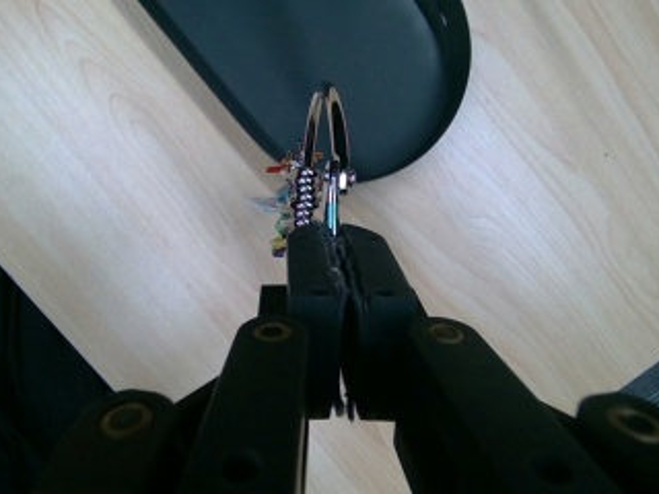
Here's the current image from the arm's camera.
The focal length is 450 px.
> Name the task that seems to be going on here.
Moving a metal trinket to or from a tray
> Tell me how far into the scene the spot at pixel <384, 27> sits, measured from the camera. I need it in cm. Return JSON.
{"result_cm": 30.3}
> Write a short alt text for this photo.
Gripper holding a shiny metal loop near a dark tray
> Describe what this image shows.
A black gripper with closed fingers holds a shiny metal loop with a string of small colourful pieces hanging beside it. Below is a pale wood-grain surface with a dark, round-ended tray near the top of the view. Dark objects are partly visible at the lower left and right edges.
